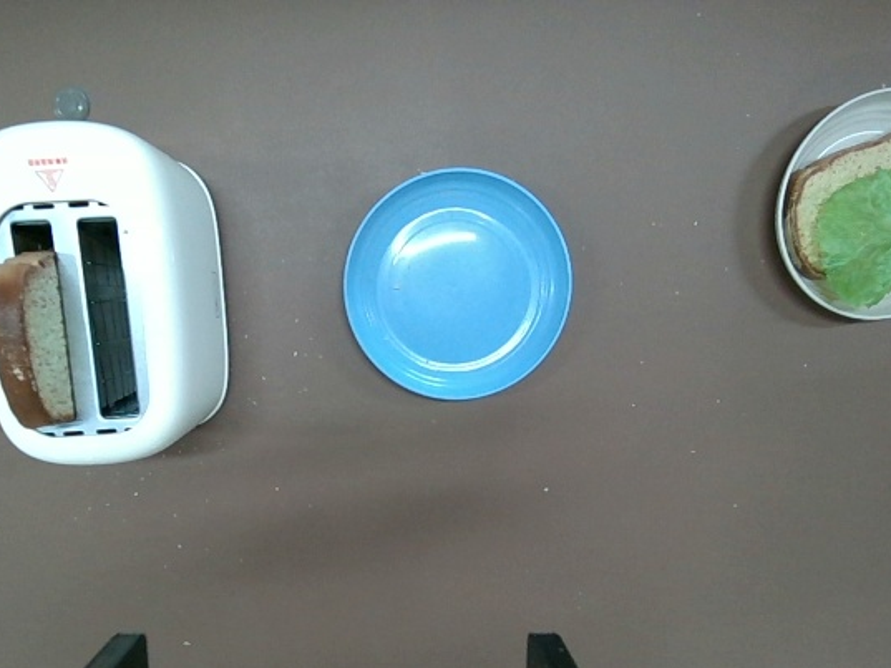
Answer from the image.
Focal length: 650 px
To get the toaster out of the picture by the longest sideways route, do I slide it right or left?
right
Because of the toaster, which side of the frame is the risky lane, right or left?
left
